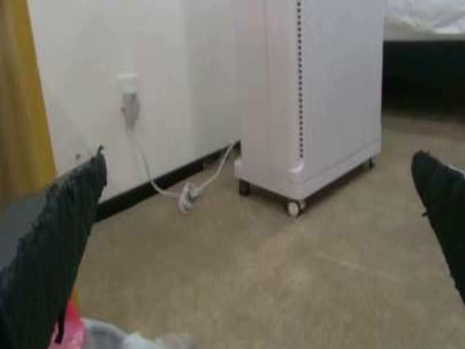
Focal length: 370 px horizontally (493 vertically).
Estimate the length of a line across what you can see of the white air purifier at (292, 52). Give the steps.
Actual span ≈ 57.6 cm
Edges: (231, 53), (382, 52)
Span in pixels = √((382 − 231)² + (53 − 52)²) = 151 px
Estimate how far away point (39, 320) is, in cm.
8.6
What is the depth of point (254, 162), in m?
1.343
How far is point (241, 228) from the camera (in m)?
1.224
